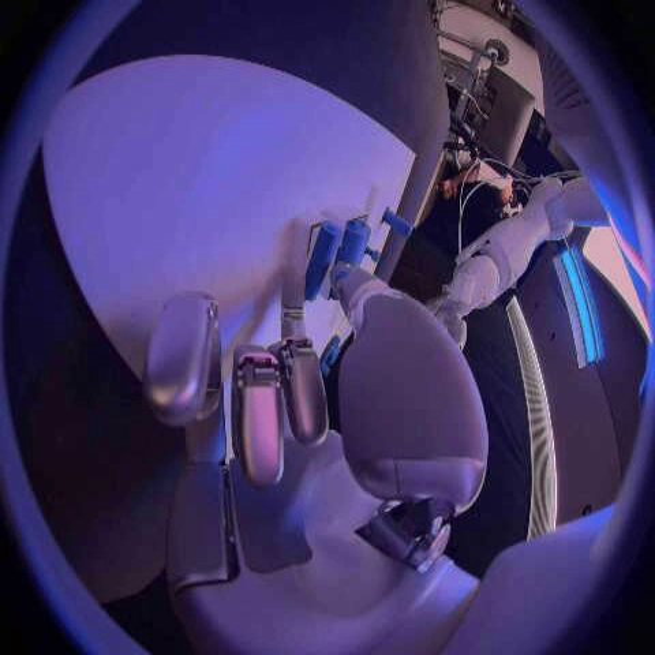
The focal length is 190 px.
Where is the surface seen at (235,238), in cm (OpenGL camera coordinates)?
(-4.4, 3.5, -8.2)

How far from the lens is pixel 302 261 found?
0.13 meters

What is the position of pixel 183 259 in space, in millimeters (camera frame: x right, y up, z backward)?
(-60, 23, -64)

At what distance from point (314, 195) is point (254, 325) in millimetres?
85

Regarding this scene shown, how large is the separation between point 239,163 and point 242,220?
0.02m

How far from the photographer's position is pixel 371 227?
0.732 feet

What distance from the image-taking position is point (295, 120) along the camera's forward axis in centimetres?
7.1

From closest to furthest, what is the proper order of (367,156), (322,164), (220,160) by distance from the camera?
(220,160), (322,164), (367,156)

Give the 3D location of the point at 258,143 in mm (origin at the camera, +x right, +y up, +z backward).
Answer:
(-29, 66, -64)

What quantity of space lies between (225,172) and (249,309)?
7.0cm

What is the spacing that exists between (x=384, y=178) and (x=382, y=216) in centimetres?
5.0

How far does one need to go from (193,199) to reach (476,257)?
493 mm

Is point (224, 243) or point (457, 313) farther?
point (457, 313)

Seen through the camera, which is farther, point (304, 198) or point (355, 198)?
point (355, 198)

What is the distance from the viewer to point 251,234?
0.09m

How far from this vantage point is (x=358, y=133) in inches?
4.36

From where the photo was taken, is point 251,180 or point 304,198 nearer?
point 251,180

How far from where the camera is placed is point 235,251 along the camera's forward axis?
3.38 inches

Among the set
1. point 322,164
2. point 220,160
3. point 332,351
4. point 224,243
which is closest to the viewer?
point 220,160

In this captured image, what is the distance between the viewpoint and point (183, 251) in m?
0.06

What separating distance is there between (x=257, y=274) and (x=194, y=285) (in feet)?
0.13

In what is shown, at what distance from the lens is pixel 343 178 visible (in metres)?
0.13

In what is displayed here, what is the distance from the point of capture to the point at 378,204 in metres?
0.21
